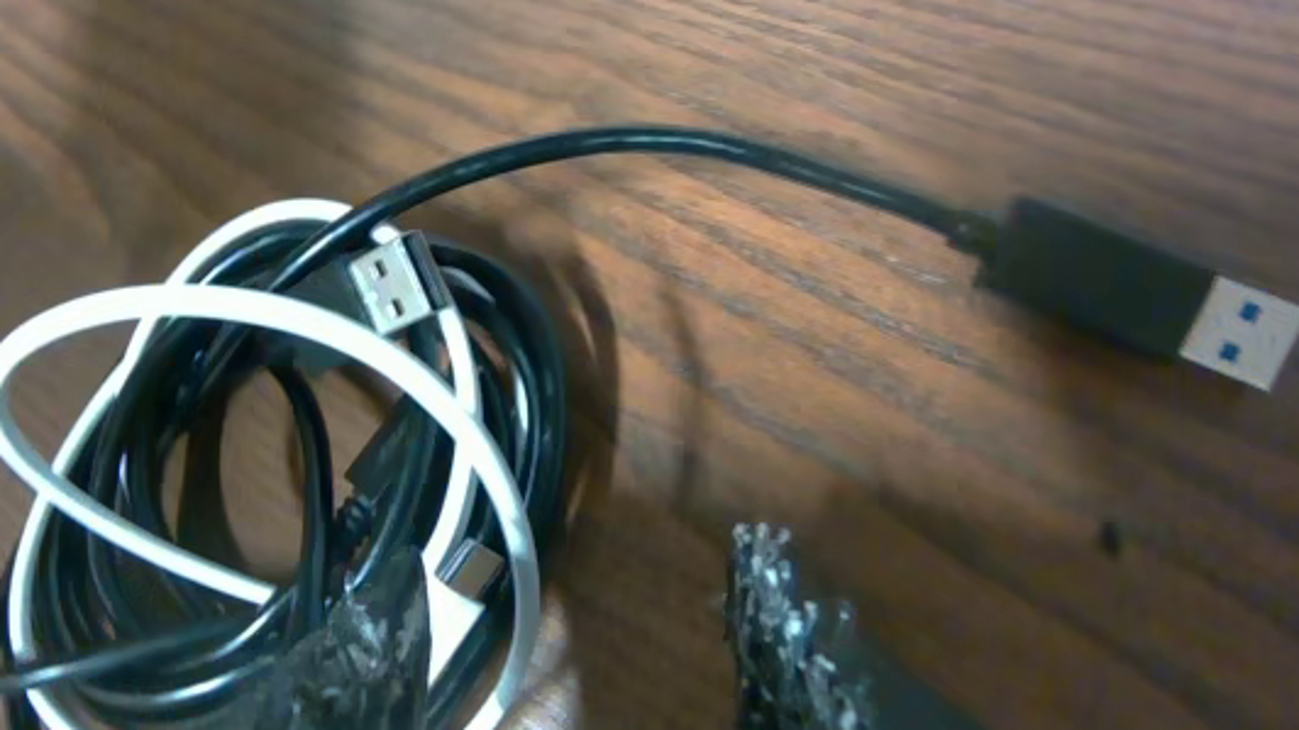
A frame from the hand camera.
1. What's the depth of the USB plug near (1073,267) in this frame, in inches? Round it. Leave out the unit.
5
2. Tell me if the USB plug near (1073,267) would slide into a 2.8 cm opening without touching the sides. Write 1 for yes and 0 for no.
1
